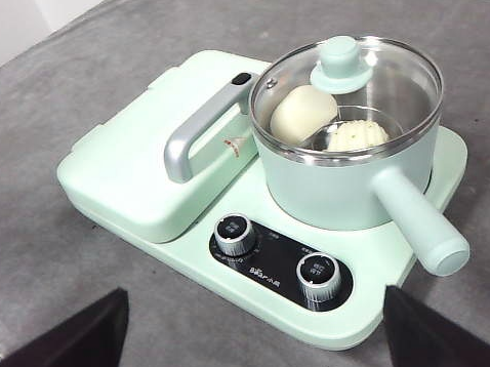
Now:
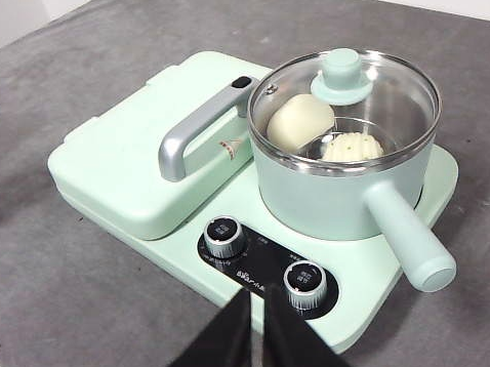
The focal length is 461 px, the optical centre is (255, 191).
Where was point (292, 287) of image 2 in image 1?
[306, 280]
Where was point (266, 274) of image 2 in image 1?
[278, 268]
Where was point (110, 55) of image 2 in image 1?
[111, 63]
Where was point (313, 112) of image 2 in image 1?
[314, 103]
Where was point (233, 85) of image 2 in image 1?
[233, 82]
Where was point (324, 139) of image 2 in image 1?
[328, 130]
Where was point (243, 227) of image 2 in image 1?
[253, 223]
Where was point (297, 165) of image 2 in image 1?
[303, 157]
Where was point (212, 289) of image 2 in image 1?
[227, 287]
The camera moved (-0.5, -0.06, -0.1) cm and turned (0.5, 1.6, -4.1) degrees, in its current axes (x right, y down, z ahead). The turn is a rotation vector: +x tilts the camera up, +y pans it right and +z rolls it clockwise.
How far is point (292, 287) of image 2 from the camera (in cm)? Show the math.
Match in image 1: (306, 280)
Lens distortion: small
Without the rotation = (306, 280) rotated by (-0.5, -1.6, 4.1) degrees = (286, 287)
Disparity in x = 286 - 292 = -6 px, too small to triangulate
Depth by eye ~ 35.1 cm
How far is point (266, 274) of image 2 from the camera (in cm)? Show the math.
Match in image 1: (278, 268)
Lens distortion: small
Without the rotation = (278, 268) rotated by (-0.5, -1.6, 4.1) degrees = (259, 273)
Disparity in x = 259 - 266 = -7 px, too small to triangulate
Depth by eye ~ 38.0 cm
